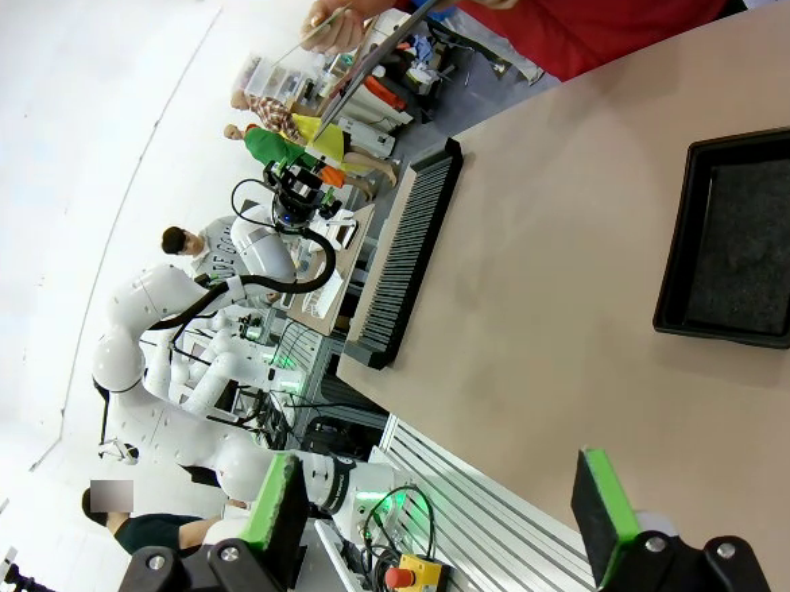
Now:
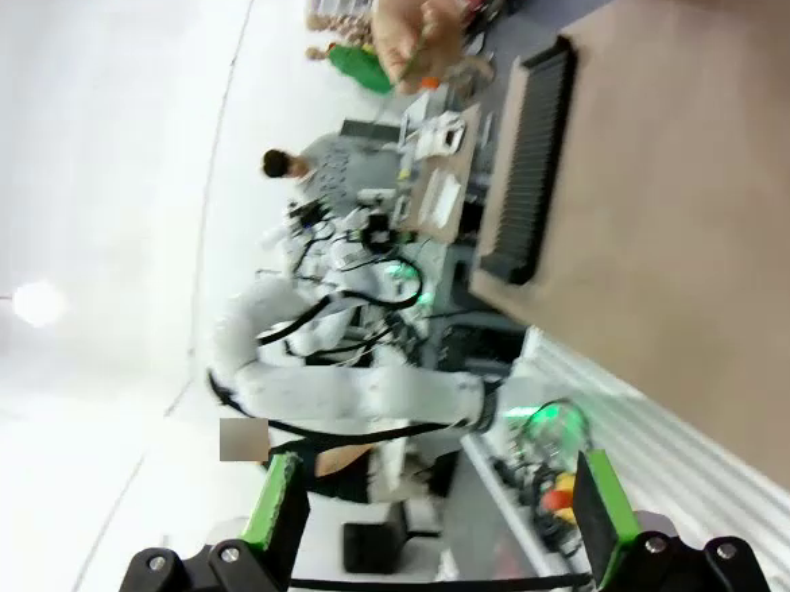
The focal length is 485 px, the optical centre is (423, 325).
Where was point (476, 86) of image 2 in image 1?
[379, 191]
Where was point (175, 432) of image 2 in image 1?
[36, 487]
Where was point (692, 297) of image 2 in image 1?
[531, 377]
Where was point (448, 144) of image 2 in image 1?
[338, 240]
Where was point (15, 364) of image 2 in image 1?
out of view
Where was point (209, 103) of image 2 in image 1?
[124, 159]
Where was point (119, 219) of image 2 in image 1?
[16, 256]
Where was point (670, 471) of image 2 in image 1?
[513, 552]
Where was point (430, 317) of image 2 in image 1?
[298, 406]
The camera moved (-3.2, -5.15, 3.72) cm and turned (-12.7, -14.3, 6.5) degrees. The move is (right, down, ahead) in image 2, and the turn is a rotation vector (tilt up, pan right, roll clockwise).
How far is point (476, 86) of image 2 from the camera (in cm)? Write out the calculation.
Same point in image 1: (379, 191)
Lens distortion: too large to triangulate
Depth by eye ≈ 469.1 cm
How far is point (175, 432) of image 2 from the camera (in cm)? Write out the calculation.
Same point in image 1: (36, 487)
Lens distortion: too large to triangulate
Depth by eye ≈ 409.1 cm
